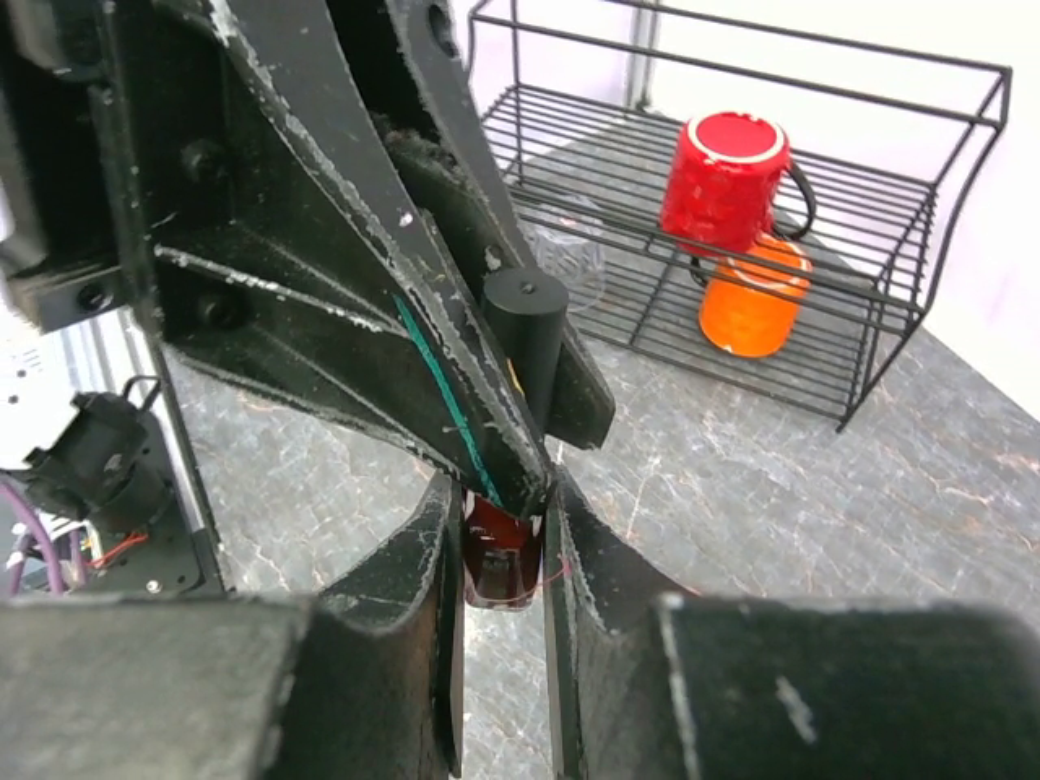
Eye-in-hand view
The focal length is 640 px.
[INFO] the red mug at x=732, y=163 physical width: 10.2 cm.
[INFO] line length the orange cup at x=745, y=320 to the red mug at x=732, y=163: 17.4 cm.
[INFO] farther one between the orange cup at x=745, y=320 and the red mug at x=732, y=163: The orange cup.
